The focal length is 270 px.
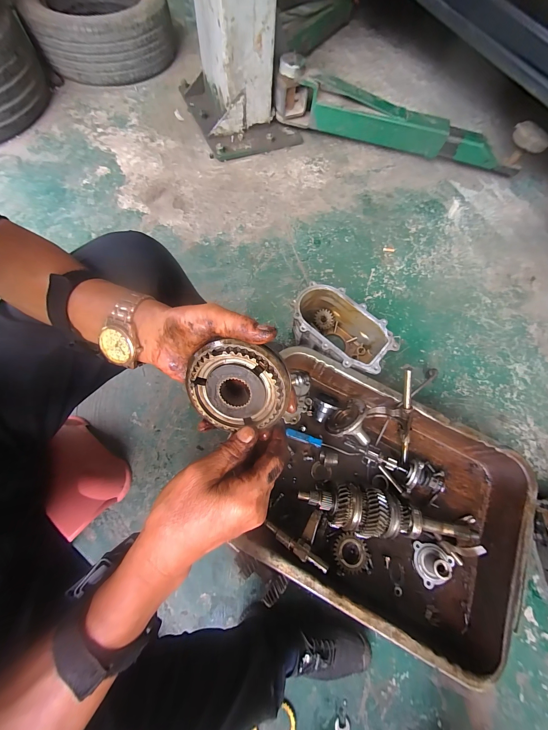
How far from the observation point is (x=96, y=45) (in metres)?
1.112

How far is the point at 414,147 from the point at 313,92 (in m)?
0.421

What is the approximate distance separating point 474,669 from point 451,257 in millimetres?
1034

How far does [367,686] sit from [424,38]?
233.4 centimetres

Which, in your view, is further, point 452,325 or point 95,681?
point 452,325

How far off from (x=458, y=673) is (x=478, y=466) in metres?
0.379

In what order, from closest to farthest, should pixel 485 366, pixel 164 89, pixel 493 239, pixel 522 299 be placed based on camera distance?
1. pixel 485 366
2. pixel 522 299
3. pixel 493 239
4. pixel 164 89

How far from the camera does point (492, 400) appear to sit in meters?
0.754

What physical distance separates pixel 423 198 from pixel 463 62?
0.825 m

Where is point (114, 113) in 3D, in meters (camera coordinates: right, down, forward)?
(-0.628, -0.991, 1.080)

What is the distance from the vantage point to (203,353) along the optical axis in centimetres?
23.2

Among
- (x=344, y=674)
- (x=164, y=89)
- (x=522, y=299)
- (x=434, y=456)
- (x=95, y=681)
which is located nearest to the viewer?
(x=95, y=681)

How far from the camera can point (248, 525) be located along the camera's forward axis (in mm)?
215

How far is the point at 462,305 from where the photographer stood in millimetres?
864

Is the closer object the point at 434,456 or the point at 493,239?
the point at 434,456

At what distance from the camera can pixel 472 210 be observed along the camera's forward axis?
101.6 centimetres

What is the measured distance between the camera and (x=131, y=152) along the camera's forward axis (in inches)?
39.46

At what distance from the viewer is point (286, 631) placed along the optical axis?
1.558ft

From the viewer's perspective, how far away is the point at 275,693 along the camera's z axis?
0.390 metres

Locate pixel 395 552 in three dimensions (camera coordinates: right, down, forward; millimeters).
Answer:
(273, 419, 614)

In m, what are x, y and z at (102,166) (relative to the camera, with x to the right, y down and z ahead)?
(-0.608, -0.705, 0.973)

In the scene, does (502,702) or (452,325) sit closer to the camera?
(502,702)

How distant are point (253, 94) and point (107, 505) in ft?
4.319
